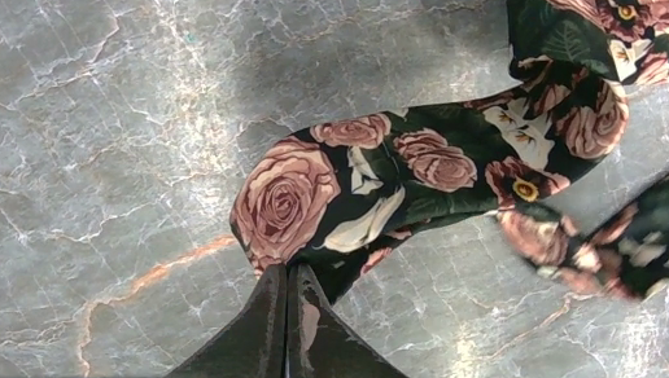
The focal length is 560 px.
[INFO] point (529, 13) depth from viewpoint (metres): 0.156
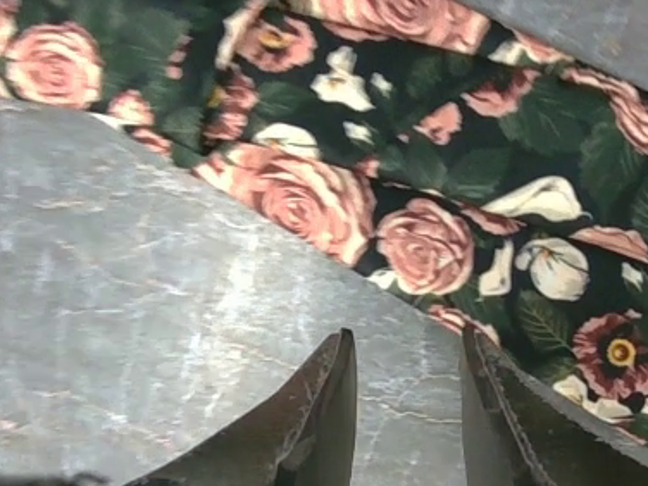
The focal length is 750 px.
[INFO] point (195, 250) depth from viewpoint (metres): 0.197
